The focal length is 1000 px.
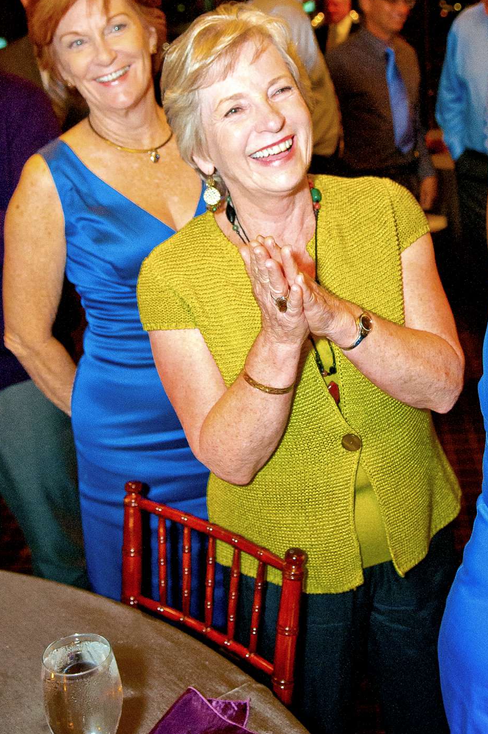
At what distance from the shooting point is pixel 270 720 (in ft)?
4.30

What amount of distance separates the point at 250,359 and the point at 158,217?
786 mm

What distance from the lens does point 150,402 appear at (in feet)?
7.44

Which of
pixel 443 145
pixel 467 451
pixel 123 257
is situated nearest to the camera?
pixel 123 257

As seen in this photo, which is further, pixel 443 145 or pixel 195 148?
pixel 443 145

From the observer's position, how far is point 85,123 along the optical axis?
2397 millimetres

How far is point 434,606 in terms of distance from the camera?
1.83 meters

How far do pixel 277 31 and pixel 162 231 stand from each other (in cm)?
64

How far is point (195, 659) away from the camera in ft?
4.76

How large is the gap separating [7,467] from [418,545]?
1.29 m

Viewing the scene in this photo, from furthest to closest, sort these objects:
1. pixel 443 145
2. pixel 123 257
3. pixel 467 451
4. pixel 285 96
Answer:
pixel 443 145, pixel 467 451, pixel 123 257, pixel 285 96

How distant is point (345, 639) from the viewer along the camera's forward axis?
176cm

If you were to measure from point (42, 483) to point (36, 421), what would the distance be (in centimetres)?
17

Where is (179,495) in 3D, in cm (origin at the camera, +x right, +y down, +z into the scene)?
(-14, 29, 229)

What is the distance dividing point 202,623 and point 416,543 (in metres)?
0.39

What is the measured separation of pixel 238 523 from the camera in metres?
1.82

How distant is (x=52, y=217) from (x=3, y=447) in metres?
0.69

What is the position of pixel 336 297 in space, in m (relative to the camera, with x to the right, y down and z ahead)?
(0.15, -0.11, 1.60)

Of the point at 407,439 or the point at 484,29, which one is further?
the point at 484,29

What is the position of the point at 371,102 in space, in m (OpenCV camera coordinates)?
(0.71, -1.47, 5.49)

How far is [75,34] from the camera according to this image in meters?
2.26

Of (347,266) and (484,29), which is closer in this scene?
(347,266)

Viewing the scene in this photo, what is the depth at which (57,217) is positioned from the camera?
2.28 metres
